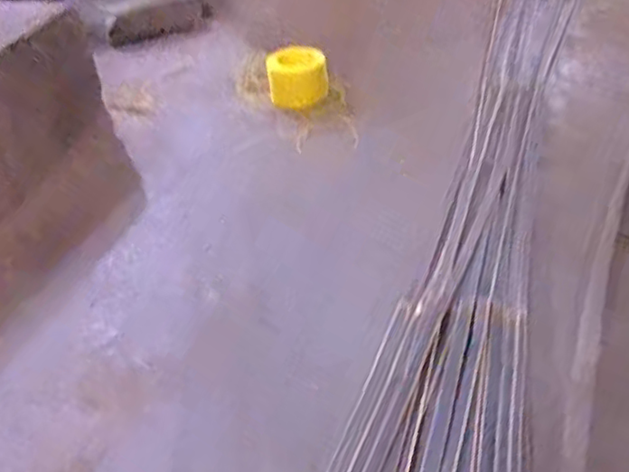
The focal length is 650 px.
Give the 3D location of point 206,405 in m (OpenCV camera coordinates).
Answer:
(-0.106, 0.167, 0.644)

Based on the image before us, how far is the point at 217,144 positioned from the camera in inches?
41.10

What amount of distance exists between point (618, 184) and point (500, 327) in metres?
0.32

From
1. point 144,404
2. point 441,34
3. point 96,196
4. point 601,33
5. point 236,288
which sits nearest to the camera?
point 144,404

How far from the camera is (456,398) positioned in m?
0.58

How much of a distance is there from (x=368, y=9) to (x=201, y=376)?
123.4cm

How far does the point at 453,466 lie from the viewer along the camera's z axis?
52.4 centimetres

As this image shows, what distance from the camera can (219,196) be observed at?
0.93 metres

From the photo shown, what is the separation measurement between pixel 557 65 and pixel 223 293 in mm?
728

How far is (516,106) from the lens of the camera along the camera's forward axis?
1.00 m

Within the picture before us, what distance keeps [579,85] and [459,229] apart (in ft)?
1.56

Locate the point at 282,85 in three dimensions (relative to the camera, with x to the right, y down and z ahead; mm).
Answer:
(-53, -249, 1084)

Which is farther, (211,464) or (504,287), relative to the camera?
(504,287)

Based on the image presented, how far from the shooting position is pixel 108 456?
2.004ft

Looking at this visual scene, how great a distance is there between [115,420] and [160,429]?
1.91 inches

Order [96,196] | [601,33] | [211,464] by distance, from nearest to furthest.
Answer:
[211,464]
[96,196]
[601,33]

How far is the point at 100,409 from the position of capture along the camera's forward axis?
2.133ft

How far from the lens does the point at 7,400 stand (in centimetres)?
65.1

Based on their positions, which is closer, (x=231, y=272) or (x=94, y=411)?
(x=94, y=411)

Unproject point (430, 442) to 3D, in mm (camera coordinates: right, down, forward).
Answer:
(97, 173, 547)

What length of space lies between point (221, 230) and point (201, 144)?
0.23m

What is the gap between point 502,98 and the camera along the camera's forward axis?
1.03 m
